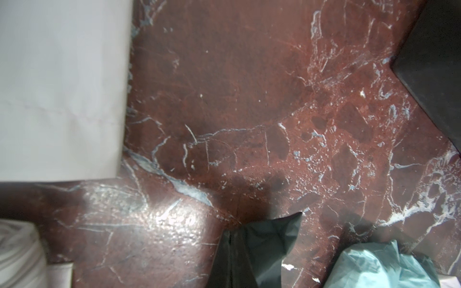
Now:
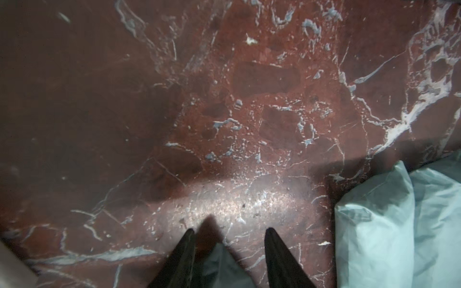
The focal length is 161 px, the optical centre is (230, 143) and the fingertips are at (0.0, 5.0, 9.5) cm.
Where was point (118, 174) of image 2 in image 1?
[236, 121]
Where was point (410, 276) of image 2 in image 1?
out of view
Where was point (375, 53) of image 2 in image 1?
[412, 154]
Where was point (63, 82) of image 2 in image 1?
[254, 31]
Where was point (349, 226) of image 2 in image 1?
[353, 271]
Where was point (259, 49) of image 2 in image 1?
[363, 102]
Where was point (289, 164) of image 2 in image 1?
[333, 196]
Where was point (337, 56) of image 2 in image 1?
[395, 140]
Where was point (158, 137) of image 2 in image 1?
[277, 114]
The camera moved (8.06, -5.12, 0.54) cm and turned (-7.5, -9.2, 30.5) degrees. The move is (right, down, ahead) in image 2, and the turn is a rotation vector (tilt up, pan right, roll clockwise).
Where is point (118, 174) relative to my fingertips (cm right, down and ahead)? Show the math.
Match in image 1: (236, 121)
Lens distortion: small
With the camera's turn undone = (236, 121) rotated by (7.5, 9.2, -30.5) degrees = (243, 93)
Disparity in x = 243 - 118 = 125 px
Pixels from centre = 243 - 230 = 13 px
Depth = (focal length * move right - pixels from centre * move ahead) / disparity = (161 * 8.06 - 13 * 0.54) / 125 = (1297.66 - 7.02) / 125 = 1290.64 / 125 = 10.3 cm
Right of the camera ~ -7.2 cm
Down from the camera ~ 1.8 cm
Offset = (right, down, depth) - fingertips = (-7.2, 1.8, 10.3) - (0.0, 5.0, 9.5) = (-7.2, -3.2, 0.8) cm
Is that point where the fingertips would close? no
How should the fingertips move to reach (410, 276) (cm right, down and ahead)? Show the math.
Match in image 1: out of view, so can't triangulate
Depth ~ 14.8 cm
Right of the camera ~ 16.6 cm
Down from the camera ~ 11.5 cm
Offset = (right, down, depth) - fingertips = (16.6, 11.5, 14.8) - (0.0, 5.0, 9.5) = (16.6, 6.5, 5.3) cm
Is that point where the fingertips would close? no
